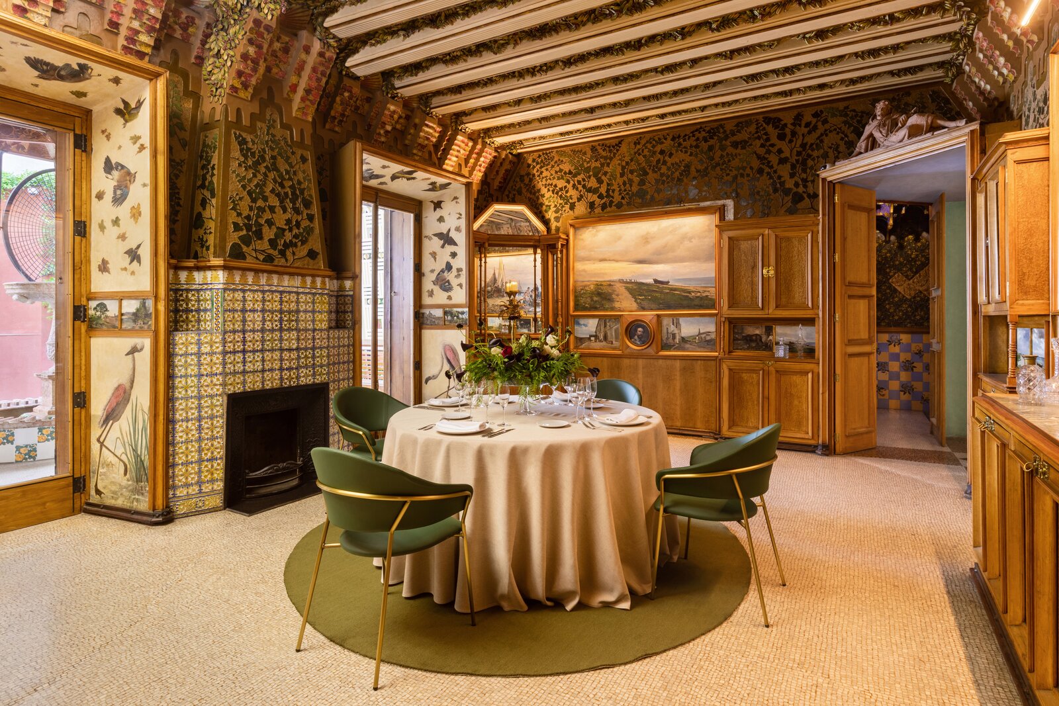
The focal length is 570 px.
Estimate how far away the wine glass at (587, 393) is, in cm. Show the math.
Opposite edges: (586, 376), (588, 416)
Actual size ~ 22.6 cm
Size in pixels = sqrt((588 - 586)**2 + (416 - 376)**2) = 40 px
Distance from the camera = focal length * actual size / size in pixels = 570 * 22.6 / 40 = 322.1 cm
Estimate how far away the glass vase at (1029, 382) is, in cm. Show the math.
Opposite edges: (1031, 354), (1031, 404)
Actual size ~ 23.9 cm
Size in pixels = 404 - 354 = 50 px
Distance from the camera = focal length * actual size / size in pixels = 570 * 23.9 / 50 = 272.5 cm
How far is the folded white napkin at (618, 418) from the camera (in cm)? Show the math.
Opposite edges: (604, 423), (637, 412)
Actual size ~ 18.8 cm
Size in pixels = sqrt((637 - 604)**2 + (423 - 412)**2) = 35 px
Distance from the camera = focal length * actual size / size in pixels = 570 * 18.8 / 35 = 306.2 cm
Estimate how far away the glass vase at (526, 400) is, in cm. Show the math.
Opposite edges: (527, 385), (527, 415)
Actual size ~ 18.2 cm
Size in pixels = 415 - 385 = 30 px
Distance from the camera = focal length * actual size / size in pixels = 570 * 18.2 / 30 = 345.8 cm
